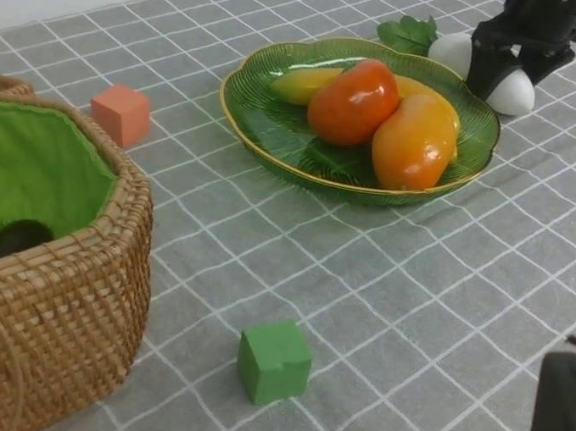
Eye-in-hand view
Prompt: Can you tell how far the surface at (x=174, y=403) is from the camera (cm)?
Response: 48.6

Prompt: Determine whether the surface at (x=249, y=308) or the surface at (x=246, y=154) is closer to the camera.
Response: surface at (x=249, y=308)

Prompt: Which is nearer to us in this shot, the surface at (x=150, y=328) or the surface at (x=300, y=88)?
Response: surface at (x=150, y=328)

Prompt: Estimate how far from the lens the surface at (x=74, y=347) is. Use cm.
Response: 41.7

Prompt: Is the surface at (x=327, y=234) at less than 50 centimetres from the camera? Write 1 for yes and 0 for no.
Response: 0

